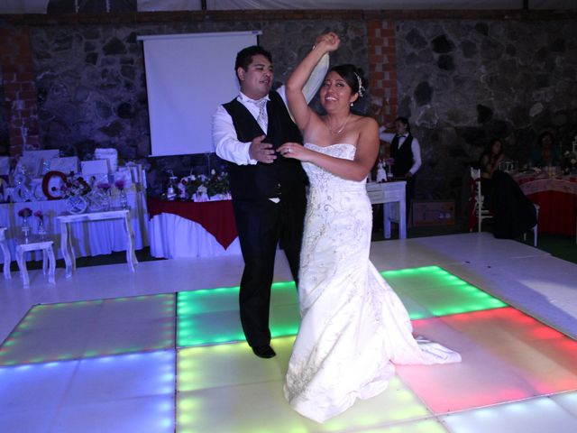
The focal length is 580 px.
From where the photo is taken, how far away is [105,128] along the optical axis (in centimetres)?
794

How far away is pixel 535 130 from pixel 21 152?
7.63m

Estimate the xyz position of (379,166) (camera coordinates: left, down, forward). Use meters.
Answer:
(-1.10, -0.61, 7.01)

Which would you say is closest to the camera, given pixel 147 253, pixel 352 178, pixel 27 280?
pixel 352 178

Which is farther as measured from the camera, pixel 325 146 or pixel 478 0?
pixel 478 0

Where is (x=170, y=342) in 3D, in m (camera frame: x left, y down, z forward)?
(0.76, 0.81, 3.73)

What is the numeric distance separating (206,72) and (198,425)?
6.26 metres

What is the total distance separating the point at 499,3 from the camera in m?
8.85

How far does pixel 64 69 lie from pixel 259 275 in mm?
5835

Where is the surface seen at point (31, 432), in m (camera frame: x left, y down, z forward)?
(1.20, 1.00, 2.67)

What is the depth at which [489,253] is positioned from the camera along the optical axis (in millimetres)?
5773

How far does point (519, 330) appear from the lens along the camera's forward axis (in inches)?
142

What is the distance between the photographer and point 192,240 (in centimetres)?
632

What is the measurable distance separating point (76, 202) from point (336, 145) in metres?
3.74

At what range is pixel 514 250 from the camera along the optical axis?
5.89 meters

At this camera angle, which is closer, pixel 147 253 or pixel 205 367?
pixel 205 367

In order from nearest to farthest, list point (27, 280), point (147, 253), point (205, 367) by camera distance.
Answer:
point (205, 367)
point (27, 280)
point (147, 253)

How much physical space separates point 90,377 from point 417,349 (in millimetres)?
1835

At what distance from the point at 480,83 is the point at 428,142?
1248 mm

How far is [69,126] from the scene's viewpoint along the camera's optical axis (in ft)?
25.7

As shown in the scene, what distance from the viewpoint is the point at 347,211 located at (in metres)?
2.86

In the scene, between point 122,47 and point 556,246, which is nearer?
point 556,246

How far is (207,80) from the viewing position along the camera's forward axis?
811cm
